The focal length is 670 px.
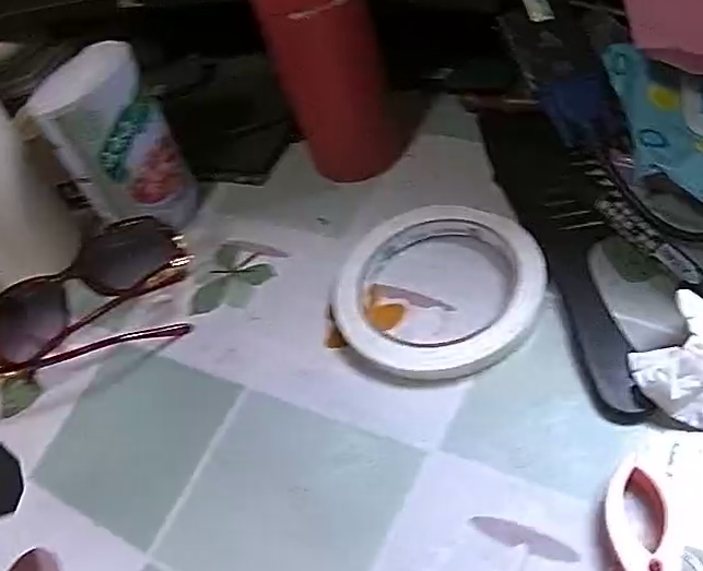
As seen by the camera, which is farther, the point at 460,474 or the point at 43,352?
the point at 43,352

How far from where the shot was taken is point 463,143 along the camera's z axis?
0.412 m

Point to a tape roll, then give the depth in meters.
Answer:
(442, 289), 0.341 meters

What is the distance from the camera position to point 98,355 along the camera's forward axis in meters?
0.379

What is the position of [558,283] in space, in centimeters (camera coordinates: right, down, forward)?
(9.9, -0.3, 31.9)

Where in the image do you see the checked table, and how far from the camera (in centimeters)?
(300, 508), 28.3 centimeters

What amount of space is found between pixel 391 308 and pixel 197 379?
0.107 meters

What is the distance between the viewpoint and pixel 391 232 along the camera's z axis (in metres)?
0.359

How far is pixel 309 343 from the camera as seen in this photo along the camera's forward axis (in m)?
0.341

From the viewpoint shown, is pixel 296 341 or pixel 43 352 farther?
pixel 43 352

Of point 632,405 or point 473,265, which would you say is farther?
point 473,265

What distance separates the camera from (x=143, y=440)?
33.0cm

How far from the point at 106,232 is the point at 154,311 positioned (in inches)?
2.27

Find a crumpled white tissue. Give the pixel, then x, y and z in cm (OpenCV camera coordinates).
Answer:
[699,377], at (14.4, 3.4, 25.3)

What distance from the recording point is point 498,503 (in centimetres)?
26.0

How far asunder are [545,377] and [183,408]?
0.180 m

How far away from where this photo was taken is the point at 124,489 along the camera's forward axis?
314mm

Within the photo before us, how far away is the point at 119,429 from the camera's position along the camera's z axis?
1.112 ft

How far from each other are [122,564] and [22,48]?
486 mm

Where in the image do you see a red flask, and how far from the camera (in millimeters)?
[327,49], 340 millimeters

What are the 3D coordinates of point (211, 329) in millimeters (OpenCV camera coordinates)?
(-76, 22, 365)
